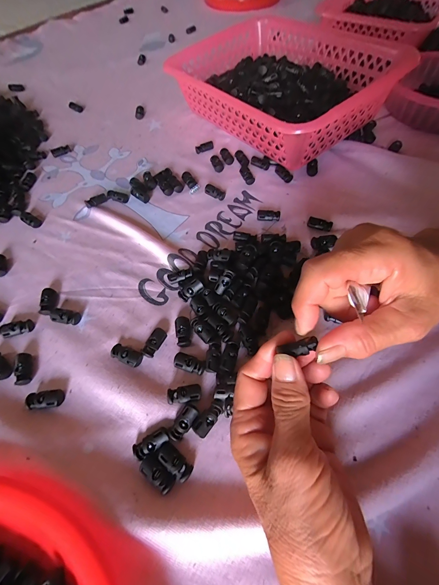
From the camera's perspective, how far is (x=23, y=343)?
0.261 meters

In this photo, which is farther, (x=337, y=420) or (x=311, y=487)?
(x=337, y=420)

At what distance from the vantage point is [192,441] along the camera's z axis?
0.215 metres

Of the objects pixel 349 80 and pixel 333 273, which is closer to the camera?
pixel 333 273

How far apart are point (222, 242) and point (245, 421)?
0.203m

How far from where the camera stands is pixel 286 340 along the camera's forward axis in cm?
18.6

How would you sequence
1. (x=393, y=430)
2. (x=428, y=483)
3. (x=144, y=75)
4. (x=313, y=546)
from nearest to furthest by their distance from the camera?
(x=313, y=546) → (x=428, y=483) → (x=393, y=430) → (x=144, y=75)

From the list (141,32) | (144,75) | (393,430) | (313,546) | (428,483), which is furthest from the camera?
(141,32)

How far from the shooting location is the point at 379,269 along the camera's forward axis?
158 millimetres

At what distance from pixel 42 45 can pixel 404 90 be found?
76.9 centimetres

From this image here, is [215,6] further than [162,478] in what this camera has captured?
Yes

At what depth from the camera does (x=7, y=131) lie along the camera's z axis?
0.415 m

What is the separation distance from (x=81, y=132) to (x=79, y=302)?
32.8 centimetres

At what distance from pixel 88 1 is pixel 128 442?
1.177 m

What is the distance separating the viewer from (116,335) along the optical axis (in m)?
0.261

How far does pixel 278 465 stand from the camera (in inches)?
5.75

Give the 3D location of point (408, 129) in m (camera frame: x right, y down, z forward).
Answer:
(0.284, -0.246, 0.409)

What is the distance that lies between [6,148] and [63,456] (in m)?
0.434

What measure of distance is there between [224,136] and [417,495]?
1.539 ft

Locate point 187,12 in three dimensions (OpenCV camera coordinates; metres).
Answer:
(-0.085, -0.737, 0.715)

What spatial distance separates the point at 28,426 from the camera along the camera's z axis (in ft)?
0.709

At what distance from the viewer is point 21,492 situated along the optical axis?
0.588 feet

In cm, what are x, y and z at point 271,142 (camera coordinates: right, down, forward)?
(6.6, -18.8, 34.0)
